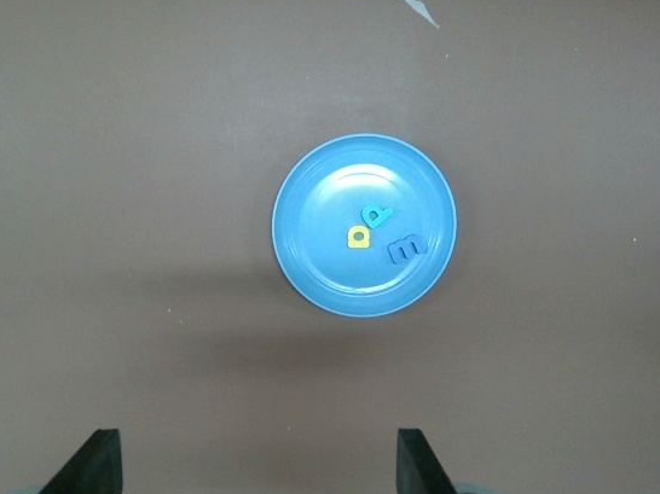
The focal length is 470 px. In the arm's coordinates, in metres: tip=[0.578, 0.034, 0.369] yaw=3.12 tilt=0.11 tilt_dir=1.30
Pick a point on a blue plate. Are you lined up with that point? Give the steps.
Blue plate: at (365, 208)
Going straight down, the gripper lands at: (289, 257)
Error right in the picture ≈ 0.084 m
Error up in the picture ≈ 0.052 m
Picture right, in the arm's axes = (cos(yaw), sin(yaw)) = (cos(3.12), sin(3.12)) = (-1.000, 0.022)
Picture up, in the arm's axes = (-sin(yaw), cos(yaw)) = (-0.022, -1.000)
Move = error right × picture right + error up × picture up = 0.084 × (-1.000, 0.022) + 0.052 × (-0.022, -1.000) = (-0.085, -0.050) m
Target = tip + move = (0.578, 0.034) + (-0.085, -0.050) = (0.493, -0.016) m
Length of the move = √((-0.085)² + (-0.050)²) = 0.099 m
Lined up (within 0.02 m)? 0.099 ≥ 0.02, so no
